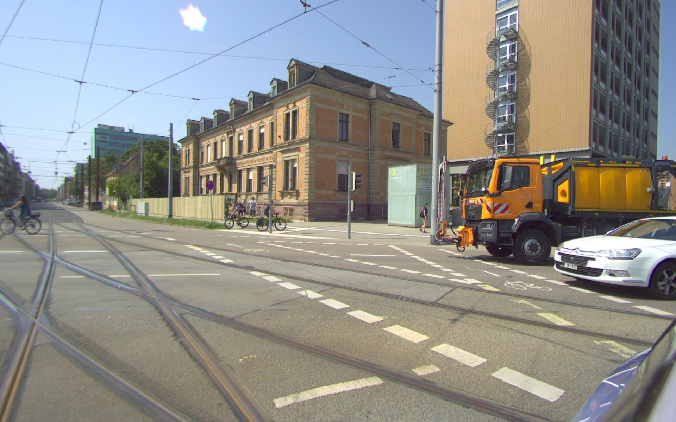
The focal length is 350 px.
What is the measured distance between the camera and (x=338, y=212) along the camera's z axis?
3027 cm

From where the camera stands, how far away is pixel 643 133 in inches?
2152

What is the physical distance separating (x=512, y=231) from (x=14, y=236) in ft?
62.3

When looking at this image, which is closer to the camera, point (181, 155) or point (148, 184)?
point (181, 155)

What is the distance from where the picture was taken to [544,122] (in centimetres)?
4030

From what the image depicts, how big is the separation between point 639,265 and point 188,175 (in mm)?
54113

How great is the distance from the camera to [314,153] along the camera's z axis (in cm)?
2860

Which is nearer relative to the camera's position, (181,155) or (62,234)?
(62,234)

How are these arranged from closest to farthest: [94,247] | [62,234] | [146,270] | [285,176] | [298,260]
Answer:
[146,270], [298,260], [94,247], [62,234], [285,176]

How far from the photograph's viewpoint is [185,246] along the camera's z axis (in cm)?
1163

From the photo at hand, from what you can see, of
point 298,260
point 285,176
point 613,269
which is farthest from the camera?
point 285,176

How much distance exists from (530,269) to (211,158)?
4478 cm

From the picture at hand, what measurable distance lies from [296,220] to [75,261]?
19.3 meters

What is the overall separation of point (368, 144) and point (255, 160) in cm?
1261

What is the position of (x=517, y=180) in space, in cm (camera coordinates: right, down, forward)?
(550, -77, 1044)

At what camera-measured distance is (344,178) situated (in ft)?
104

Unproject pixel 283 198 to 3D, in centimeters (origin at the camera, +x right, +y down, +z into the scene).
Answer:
(-454, -73, 3150)

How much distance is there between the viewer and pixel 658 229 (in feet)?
25.3

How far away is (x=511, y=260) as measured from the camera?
10402 mm

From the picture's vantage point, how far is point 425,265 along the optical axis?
897 cm

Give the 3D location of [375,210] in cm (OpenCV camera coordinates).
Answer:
(389, 26, 3213)

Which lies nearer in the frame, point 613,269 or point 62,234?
point 613,269

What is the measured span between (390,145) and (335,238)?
19000 mm
